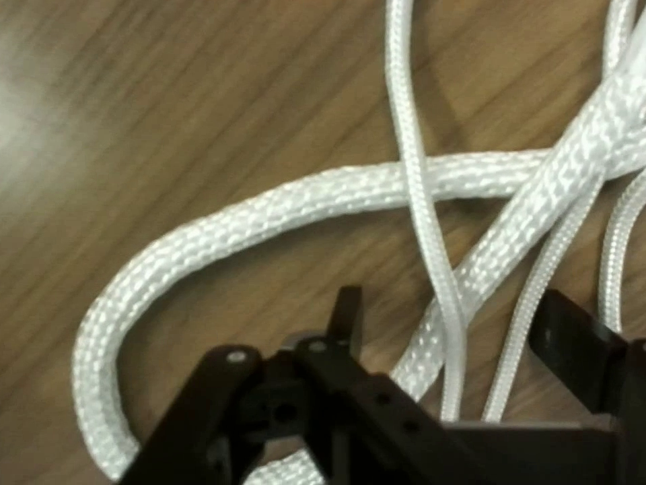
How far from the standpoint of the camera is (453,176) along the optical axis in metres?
0.15

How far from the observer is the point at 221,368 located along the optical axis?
0.366 ft

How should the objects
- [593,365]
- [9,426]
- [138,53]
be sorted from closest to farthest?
[593,365] < [138,53] < [9,426]

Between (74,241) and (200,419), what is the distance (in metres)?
0.10

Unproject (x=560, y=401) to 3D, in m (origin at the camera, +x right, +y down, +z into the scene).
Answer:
(0.085, 0.057, 0.170)

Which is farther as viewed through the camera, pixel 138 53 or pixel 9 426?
pixel 9 426

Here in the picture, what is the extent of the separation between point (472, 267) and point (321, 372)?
6.6 cm

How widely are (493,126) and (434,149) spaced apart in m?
0.02

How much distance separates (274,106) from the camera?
5.98 inches

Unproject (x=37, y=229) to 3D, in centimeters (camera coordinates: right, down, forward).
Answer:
(-9.4, -0.4, 17.0)

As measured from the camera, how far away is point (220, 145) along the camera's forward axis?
0.16 meters

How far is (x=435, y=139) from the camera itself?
5.91 inches

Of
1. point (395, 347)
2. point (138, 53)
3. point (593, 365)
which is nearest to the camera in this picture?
point (593, 365)

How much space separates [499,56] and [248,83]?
0.07 meters

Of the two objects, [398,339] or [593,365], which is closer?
[593,365]

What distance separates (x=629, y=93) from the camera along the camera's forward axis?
0.404 ft

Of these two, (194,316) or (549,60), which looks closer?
(549,60)

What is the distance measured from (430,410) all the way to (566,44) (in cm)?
12.9

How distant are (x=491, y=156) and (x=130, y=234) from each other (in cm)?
11.9

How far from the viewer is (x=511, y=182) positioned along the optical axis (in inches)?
5.70

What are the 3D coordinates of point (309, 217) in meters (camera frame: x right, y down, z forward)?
(-0.004, -0.008, 0.152)

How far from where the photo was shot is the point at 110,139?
159 mm

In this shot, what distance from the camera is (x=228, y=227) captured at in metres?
0.15
